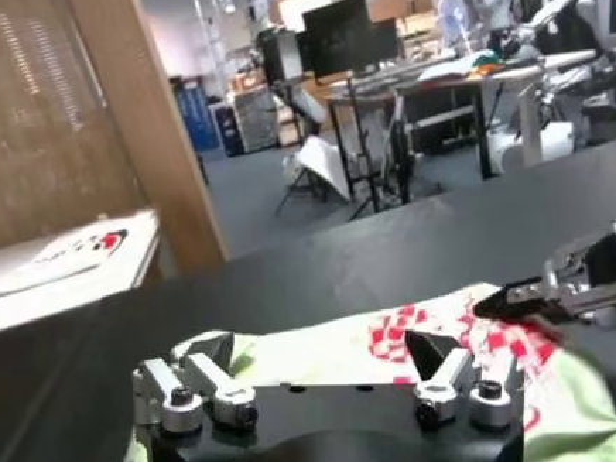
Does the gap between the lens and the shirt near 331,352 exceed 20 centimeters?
yes

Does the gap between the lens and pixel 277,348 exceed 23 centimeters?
yes

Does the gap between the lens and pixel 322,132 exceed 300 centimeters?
yes

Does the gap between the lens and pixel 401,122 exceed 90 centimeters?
yes

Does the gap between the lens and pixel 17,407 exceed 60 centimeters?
no

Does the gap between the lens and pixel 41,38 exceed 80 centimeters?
yes

